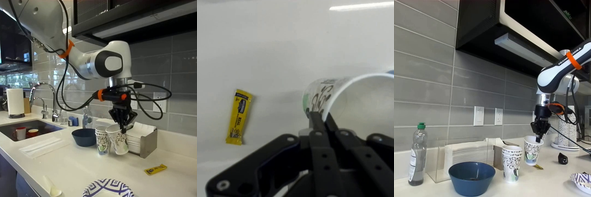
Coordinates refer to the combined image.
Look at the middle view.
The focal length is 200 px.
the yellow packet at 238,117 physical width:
1.1 in
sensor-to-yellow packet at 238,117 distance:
13.2 in
